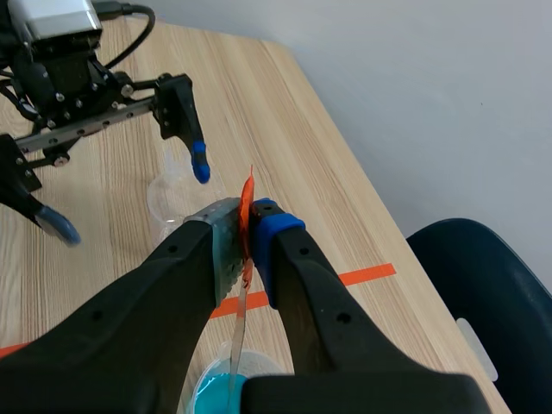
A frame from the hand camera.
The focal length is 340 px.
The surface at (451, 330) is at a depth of 0.53 metres.
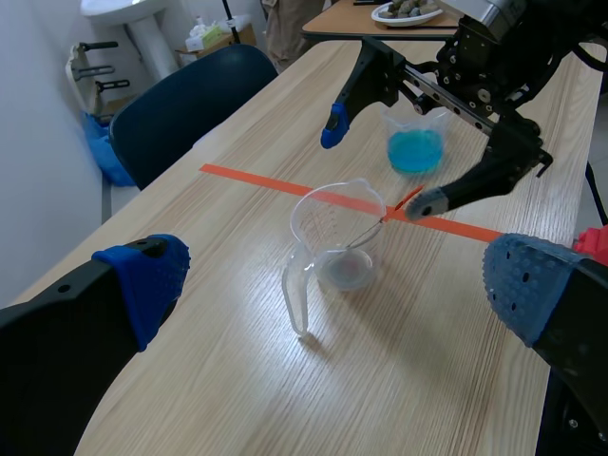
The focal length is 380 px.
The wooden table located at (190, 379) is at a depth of 0.37 metres.
